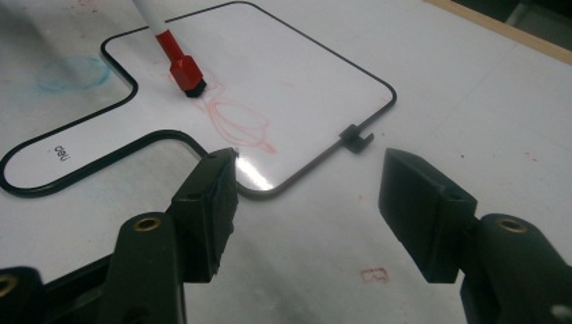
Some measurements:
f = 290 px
I'm wondering how far the marker @ <177, 62> is from the faint red scribble @ <240, 122>.
Roughly 5.8 centimeters
i need the depth for pixel <207, 172>
Roughly 8.4 centimeters
From this vantage point, how far off is pixel <236, 112>?
Roughly 20.6 centimeters
Depth estimate for the marker @ <177, 62>, please.
Roughly 19.7 centimeters
What's the z-distance of the faint red scribble @ <240, 122> from the camera?
Roughly 20.1 centimeters
